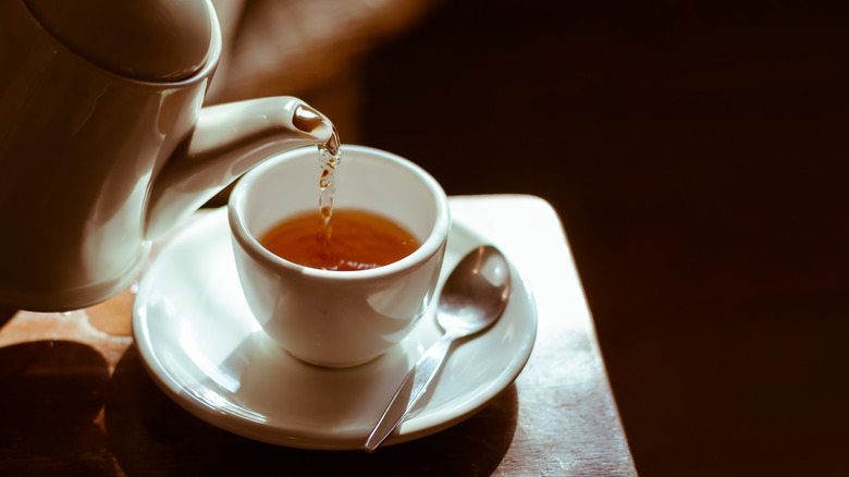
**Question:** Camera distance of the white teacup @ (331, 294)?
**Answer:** Approximately 38.8 centimetres

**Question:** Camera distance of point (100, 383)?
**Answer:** Approximately 42.1 centimetres

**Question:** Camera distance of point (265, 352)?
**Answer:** Approximately 42.8 centimetres

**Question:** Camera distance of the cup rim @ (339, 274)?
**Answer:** Approximately 38.7 centimetres

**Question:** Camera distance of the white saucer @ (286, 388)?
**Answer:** Approximately 41.0 centimetres

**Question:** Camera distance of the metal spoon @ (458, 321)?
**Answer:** Approximately 44.5 centimetres

